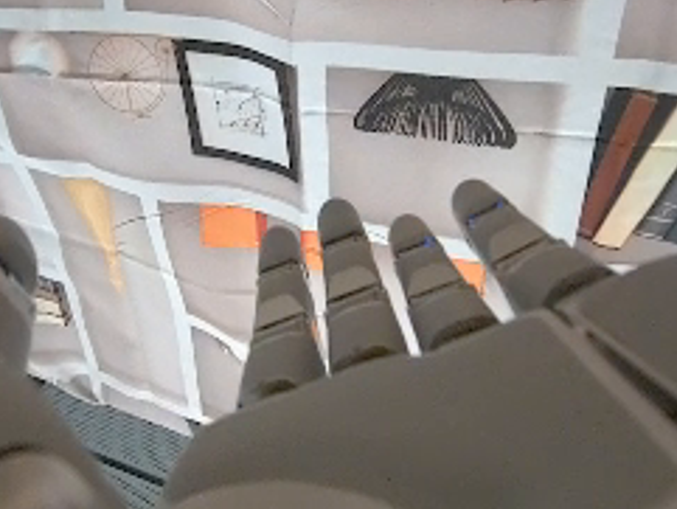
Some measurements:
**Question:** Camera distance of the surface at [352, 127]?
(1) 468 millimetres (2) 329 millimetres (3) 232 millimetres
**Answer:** 1

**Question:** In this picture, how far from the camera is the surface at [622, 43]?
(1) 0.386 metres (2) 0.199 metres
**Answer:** 1

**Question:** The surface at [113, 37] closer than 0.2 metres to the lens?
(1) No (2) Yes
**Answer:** 1

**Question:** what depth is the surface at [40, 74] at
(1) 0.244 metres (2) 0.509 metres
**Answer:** 2

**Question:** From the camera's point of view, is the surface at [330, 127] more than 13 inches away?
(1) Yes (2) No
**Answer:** 1

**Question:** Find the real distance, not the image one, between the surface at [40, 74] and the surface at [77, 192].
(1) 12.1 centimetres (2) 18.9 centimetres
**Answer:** 1

